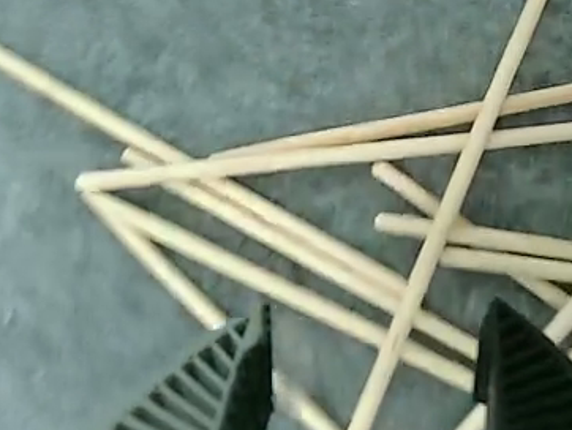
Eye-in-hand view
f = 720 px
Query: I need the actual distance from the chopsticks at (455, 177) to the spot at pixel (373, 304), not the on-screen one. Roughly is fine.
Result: 4 cm
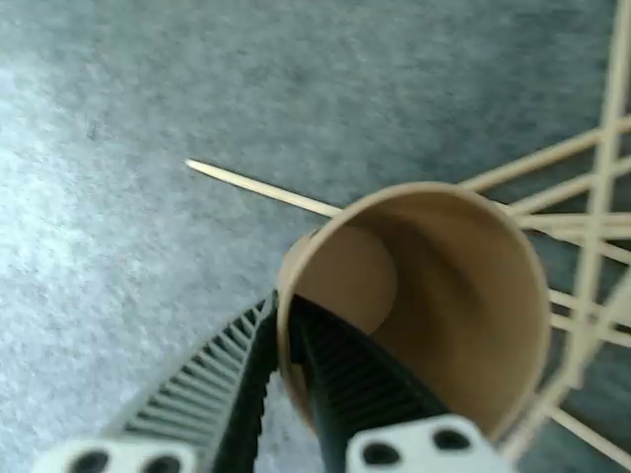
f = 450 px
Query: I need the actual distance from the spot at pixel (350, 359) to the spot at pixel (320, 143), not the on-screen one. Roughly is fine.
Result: 14 cm
